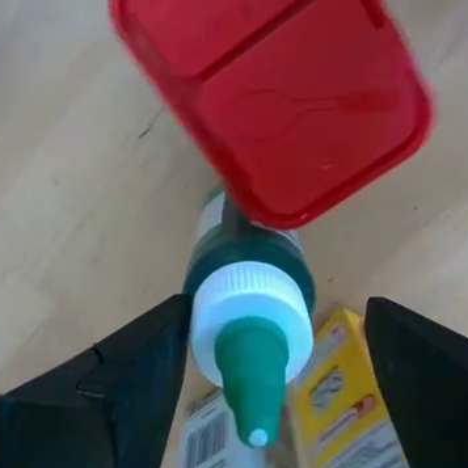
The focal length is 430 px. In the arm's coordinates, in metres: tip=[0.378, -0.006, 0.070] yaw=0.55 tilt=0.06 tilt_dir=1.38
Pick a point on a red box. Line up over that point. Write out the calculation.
Red box: pixel (273, 105)
Going straight down, the gripper lands at: (276, 314)
Error right in the image ≈ -0.002 m
Error up in the image ≈ 0.052 m
Image right, in the arm's axes = (cos(yaw), sin(yaw)) = (cos(0.55), sin(0.55)) = (0.853, 0.523)
Image up, in the arm's axes = (-sin(yaw), cos(yaw)) = (-0.523, 0.853)
Move = error right × image right + error up × image up = -0.002 × (0.853, 0.523) + 0.052 × (-0.523, 0.853) = (-0.029, 0.043) m
New position = tip + move = (0.378, -0.006) + (-0.029, 0.043) = (0.349, 0.037) m
Distance to move = √((-0.029)² + 0.043²) = 0.052 m
Lined up already (within 0.02 m)? 0.052 ≥ 0.02, so no
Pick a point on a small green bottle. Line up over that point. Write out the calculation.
Small green bottle: pixel (247, 278)
Going straight down, the gripper lands at: (276, 314)
Error right in the image ≈ -0.008 m
Error up in the image ≈ 0.016 m
Image right, in the arm's axes = (cos(yaw), sin(yaw)) = (cos(0.55), sin(0.55)) = (0.853, 0.523)
Image up, in the arm's axes = (-sin(yaw), cos(yaw)) = (-0.523, 0.853)
Move = error right × image right + error up × image up = -0.008 × (0.853, 0.523) + 0.016 × (-0.523, 0.853) = (-0.015, 0.009) m
New position = tip + move = (0.378, -0.006) + (-0.015, 0.009) = (0.363, 0.003) m
Distance to move = √((-0.015)² + 0.009²) = 0.017 m
Lined up already (within 0.02 m)? 0.017 < 0.02, so yes
